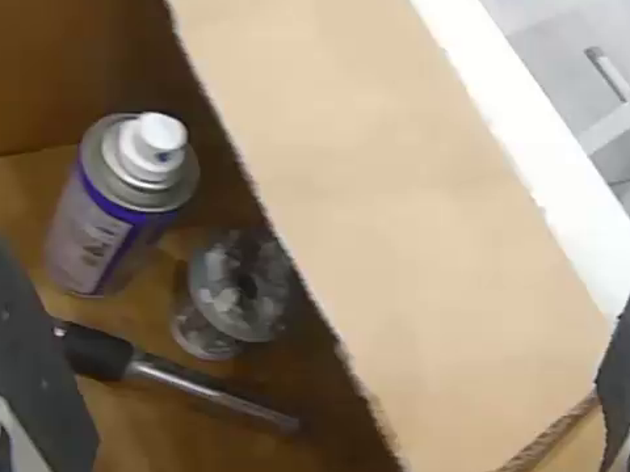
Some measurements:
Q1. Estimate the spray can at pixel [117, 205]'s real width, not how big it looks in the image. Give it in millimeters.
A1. around 43 millimeters

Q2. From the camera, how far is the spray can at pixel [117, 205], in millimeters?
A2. around 230 millimeters

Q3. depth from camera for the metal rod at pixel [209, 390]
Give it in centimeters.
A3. around 30 centimeters

